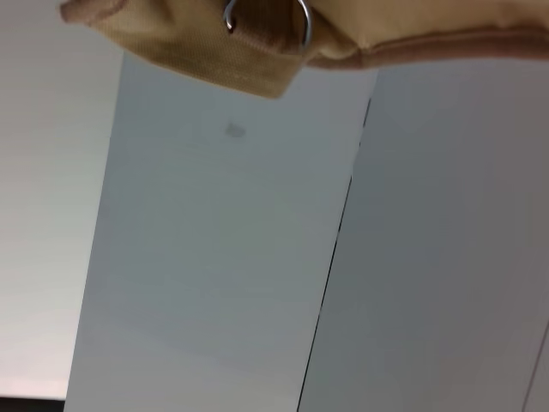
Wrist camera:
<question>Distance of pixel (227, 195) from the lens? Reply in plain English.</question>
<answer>I'd say 34.2 inches.</answer>
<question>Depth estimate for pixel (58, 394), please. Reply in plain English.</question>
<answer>The depth is 97.1 inches.</answer>
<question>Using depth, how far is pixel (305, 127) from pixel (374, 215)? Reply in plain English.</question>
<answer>Just about 7.6 inches.</answer>
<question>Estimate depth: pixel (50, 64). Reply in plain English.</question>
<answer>It's 82.5 inches away.</answer>
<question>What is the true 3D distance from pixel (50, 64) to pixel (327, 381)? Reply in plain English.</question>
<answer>I'd say 71.7 inches.</answer>
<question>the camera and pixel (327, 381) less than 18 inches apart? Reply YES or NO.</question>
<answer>NO</answer>
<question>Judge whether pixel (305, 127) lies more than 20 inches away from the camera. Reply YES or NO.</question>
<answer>YES</answer>
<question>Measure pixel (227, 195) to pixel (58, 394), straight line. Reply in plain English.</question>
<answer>Approximately 81.4 inches.</answer>
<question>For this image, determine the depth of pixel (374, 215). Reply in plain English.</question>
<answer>30.1 inches or so.</answer>
